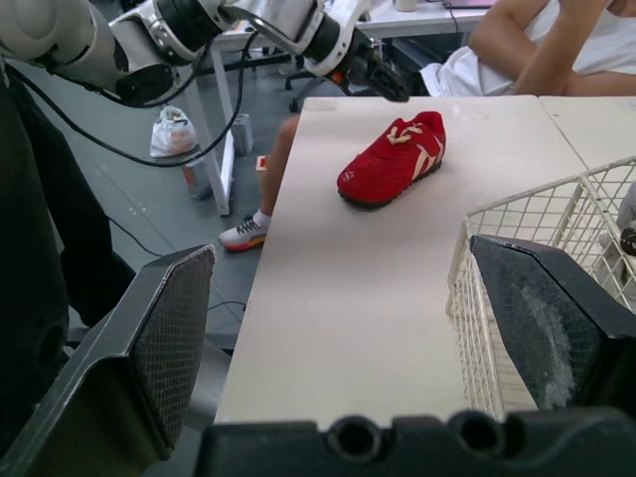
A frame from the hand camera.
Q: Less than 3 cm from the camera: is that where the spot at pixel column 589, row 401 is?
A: nope
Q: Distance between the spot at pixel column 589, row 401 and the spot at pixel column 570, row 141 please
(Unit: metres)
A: Best guess: 0.567 m.
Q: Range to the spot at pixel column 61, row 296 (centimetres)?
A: The spot at pixel column 61, row 296 sits about 31.7 cm away.
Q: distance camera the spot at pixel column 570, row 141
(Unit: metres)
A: I'd say 0.518 m.
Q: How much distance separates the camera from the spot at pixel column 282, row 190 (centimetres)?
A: I'd say 47.6 cm.
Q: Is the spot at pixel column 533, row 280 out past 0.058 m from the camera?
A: yep
